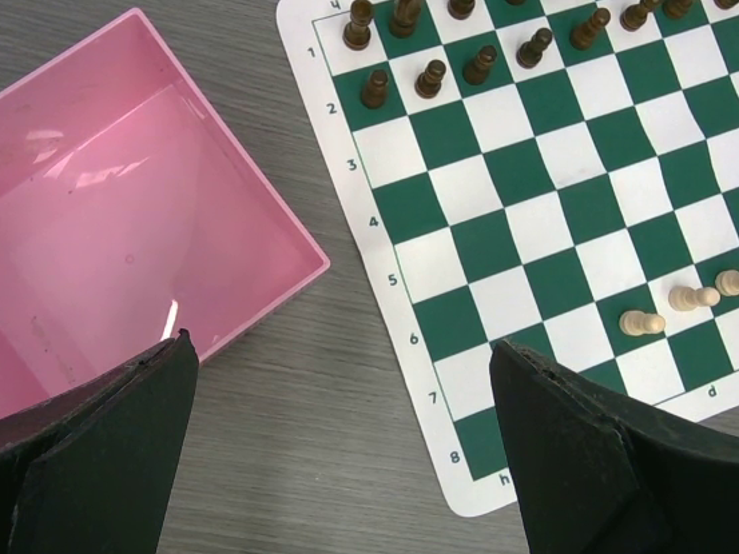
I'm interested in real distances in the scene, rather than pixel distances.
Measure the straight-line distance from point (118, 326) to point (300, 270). Around 10.7 centimetres, point to point.
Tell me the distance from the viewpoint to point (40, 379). It's 28.1 centimetres away.
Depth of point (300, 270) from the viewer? About 30.5 centimetres.
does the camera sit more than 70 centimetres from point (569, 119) no
